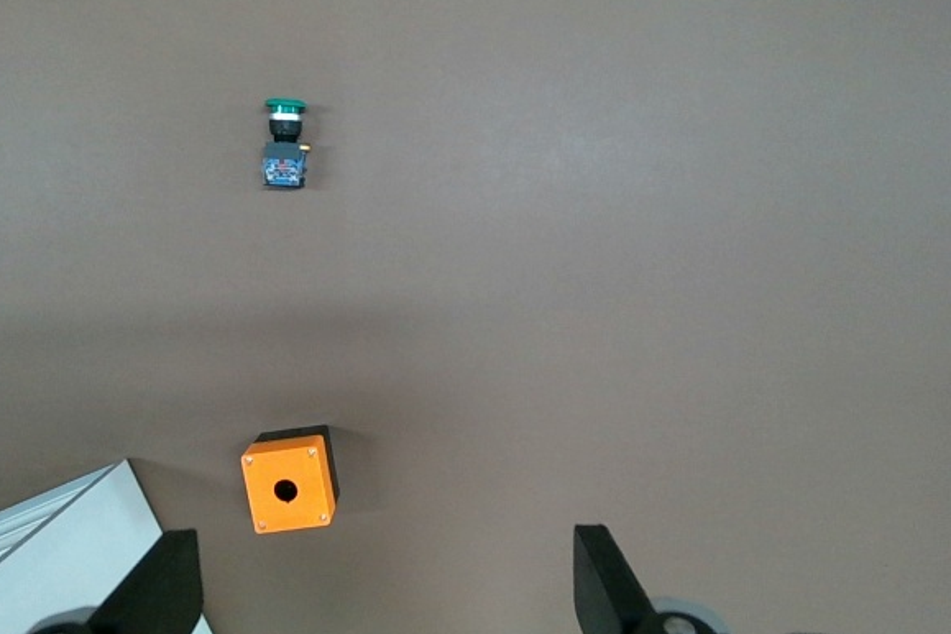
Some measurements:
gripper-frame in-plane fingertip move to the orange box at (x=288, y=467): 4.5 inches to the left, then 5.3 inches down.
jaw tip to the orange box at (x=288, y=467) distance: 17.5 inches.
